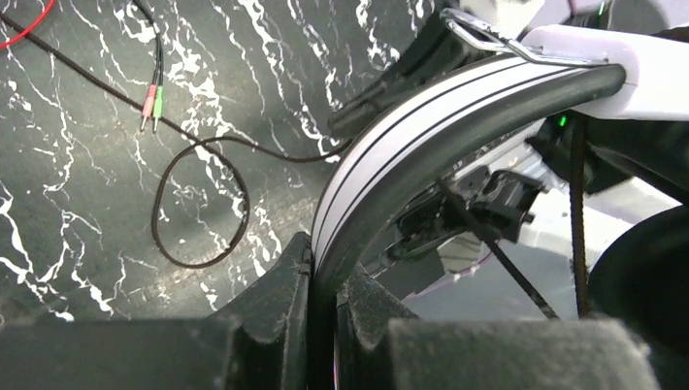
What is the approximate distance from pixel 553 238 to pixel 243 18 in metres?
0.448

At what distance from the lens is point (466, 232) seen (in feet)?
2.156

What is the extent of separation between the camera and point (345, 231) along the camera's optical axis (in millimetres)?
97

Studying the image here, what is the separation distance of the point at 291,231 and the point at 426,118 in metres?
0.437

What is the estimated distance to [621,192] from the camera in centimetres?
37.5

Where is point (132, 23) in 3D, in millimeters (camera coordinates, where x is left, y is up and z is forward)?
(225, 182, 432)

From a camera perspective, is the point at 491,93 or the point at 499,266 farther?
the point at 499,266

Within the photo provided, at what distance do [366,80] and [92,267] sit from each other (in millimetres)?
404

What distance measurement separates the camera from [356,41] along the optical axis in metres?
0.573

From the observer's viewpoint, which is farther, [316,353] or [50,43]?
[50,43]

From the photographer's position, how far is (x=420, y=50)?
1.031 feet

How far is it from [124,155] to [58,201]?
0.076 metres

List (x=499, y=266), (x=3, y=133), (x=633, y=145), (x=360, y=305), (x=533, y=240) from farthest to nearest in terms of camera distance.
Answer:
(x=499, y=266) > (x=533, y=240) > (x=3, y=133) > (x=633, y=145) > (x=360, y=305)

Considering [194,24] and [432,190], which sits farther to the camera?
[432,190]

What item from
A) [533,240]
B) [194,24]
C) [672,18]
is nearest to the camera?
[194,24]

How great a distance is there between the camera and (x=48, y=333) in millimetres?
32

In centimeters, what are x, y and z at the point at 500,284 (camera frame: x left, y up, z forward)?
(-25.9, -15.0, 70.9)

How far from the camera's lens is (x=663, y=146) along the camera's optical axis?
12.5cm

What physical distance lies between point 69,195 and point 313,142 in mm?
279

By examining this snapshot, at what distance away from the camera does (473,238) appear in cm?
66.7

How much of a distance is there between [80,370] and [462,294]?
2.243 feet

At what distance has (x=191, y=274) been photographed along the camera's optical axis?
1.517 feet

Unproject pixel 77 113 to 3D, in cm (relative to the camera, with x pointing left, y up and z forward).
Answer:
(26.8, 8.1, 40.7)
